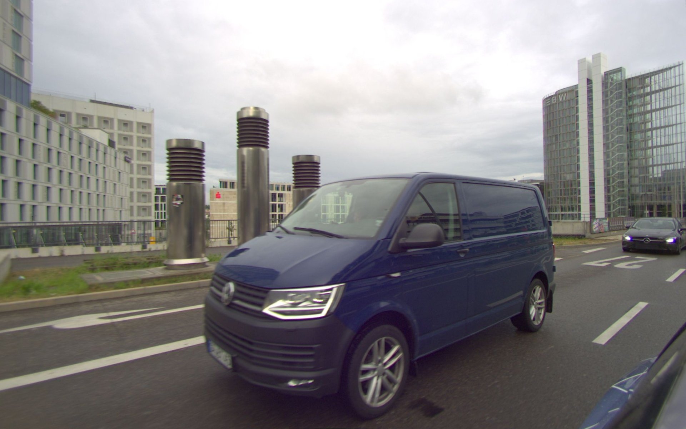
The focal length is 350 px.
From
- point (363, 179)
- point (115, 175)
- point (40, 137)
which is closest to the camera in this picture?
point (363, 179)

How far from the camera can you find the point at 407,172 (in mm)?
3595

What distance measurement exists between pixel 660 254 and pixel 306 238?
15.7m

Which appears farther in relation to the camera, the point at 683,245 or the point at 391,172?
the point at 683,245

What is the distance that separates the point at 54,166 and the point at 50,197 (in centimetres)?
482

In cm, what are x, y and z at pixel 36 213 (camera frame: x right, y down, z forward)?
(-4409, 38, 5174)

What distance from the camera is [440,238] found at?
326 centimetres

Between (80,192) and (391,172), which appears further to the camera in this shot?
(80,192)

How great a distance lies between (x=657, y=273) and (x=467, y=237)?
28.6 feet

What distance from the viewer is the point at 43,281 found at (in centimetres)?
759

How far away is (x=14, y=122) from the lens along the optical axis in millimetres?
47214

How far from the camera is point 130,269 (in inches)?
340

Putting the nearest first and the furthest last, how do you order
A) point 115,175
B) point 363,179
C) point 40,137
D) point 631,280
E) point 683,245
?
point 363,179, point 631,280, point 683,245, point 40,137, point 115,175

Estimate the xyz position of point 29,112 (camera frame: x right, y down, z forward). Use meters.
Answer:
(-43.84, -13.35, 50.38)

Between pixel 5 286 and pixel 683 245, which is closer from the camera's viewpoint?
pixel 5 286

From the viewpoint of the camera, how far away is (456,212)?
3717 mm

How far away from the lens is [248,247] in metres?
3.45

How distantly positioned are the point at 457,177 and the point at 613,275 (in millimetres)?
7724

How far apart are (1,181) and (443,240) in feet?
199

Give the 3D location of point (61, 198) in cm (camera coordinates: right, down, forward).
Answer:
(-4572, -181, 5848)

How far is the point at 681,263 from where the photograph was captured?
10.9 m

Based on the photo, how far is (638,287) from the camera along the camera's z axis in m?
7.22

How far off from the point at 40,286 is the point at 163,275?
2.09 meters
